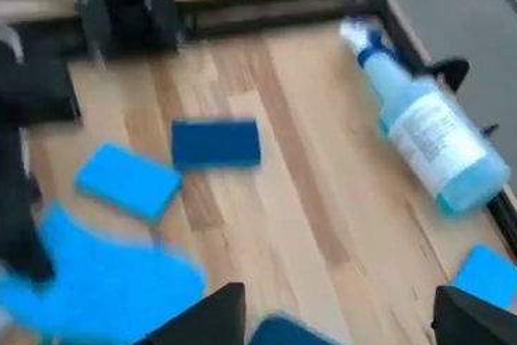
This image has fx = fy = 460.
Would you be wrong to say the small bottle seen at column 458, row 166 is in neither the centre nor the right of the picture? yes
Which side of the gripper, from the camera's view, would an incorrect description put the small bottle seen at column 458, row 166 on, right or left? left
